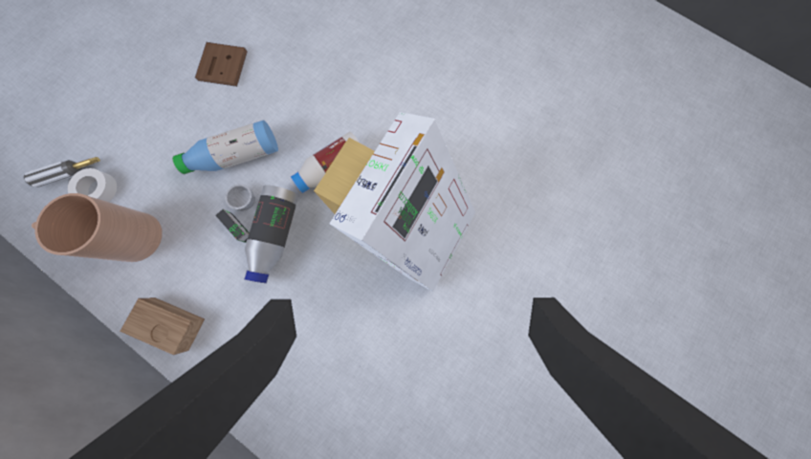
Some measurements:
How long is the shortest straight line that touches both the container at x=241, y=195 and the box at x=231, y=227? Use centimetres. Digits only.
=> 0.7
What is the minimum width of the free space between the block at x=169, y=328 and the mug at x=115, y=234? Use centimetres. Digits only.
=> 6.1
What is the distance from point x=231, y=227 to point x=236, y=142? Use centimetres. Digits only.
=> 12.5
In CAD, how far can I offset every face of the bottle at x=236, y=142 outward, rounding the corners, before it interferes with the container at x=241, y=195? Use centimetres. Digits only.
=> 3.1
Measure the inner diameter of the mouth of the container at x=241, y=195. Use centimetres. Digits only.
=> 3.4
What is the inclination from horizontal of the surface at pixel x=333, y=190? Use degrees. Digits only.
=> 0
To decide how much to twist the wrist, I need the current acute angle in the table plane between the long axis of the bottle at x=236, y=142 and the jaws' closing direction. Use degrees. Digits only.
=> 20
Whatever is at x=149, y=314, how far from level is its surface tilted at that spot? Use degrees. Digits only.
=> 0
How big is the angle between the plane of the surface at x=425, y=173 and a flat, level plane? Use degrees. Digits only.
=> 63
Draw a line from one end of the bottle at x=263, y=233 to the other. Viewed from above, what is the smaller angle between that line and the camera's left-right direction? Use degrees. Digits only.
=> 79
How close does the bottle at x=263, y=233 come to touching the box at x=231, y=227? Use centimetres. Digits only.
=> 0.9
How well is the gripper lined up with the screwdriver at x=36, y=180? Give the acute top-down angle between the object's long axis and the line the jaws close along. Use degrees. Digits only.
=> 21
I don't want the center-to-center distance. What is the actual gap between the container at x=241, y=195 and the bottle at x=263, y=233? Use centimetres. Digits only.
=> 2.0
